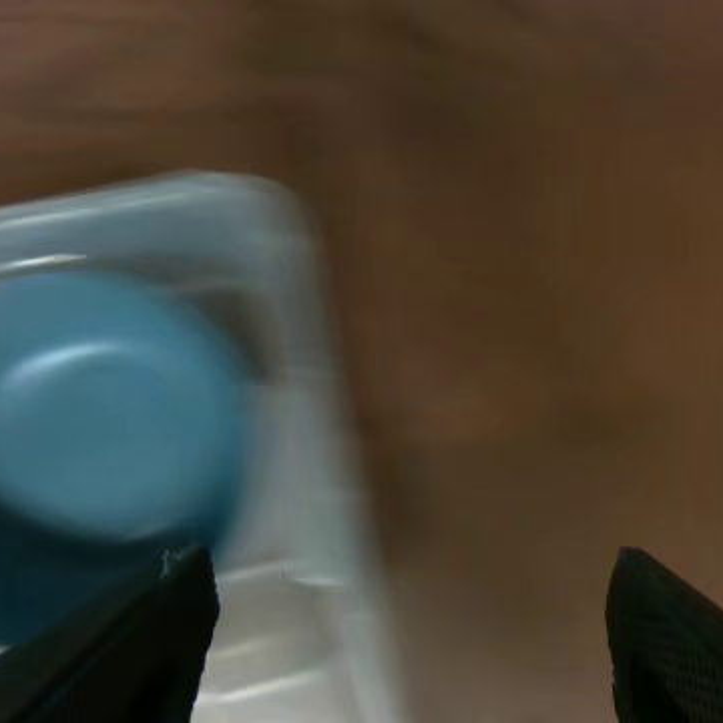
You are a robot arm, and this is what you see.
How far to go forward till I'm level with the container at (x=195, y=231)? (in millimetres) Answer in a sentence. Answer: Moving straight along its axis, the tool tip reaches the level of the container at (x=195, y=231) after 316 millimetres.
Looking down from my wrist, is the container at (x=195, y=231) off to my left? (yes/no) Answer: Yes.
